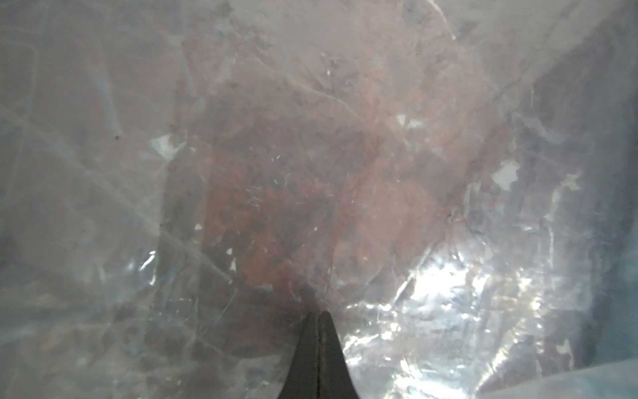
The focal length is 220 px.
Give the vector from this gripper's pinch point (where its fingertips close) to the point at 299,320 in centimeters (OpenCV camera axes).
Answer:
(-0.8, -0.1, 0.0)

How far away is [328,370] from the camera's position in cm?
6.5

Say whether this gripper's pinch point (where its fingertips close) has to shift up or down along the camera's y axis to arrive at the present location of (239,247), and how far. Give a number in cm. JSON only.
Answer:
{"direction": "up", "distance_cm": 3.1}

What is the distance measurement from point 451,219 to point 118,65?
0.161 metres

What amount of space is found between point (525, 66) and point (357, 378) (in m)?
0.190

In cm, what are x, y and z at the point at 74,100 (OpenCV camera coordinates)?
(-9.1, -3.4, 8.3)

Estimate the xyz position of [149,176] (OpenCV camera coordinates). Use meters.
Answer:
(-0.066, -0.008, 0.087)

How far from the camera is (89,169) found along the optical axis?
0.271 feet

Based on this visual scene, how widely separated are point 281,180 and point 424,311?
0.091 meters

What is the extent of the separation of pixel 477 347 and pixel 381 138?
113 mm

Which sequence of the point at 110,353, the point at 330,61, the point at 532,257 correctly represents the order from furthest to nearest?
the point at 532,257
the point at 330,61
the point at 110,353

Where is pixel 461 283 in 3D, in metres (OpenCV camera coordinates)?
(0.074, 0.041, 0.115)

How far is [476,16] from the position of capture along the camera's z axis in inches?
5.10

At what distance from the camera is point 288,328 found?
0.310 feet

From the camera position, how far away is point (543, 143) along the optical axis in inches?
5.32

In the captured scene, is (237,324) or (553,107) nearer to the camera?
(237,324)

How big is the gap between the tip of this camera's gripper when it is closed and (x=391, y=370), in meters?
0.043

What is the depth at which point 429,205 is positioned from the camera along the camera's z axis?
114 mm

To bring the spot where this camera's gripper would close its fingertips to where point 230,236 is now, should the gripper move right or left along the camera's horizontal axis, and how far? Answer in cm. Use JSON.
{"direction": "left", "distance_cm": 3.6}

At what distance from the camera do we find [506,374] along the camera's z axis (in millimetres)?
118

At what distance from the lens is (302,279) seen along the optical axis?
0.097 meters

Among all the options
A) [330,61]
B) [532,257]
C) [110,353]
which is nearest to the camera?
[110,353]

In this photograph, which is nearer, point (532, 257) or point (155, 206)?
point (155, 206)

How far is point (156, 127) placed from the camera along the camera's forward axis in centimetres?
8.8

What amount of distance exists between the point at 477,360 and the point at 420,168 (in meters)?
0.097

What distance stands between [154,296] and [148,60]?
87 millimetres
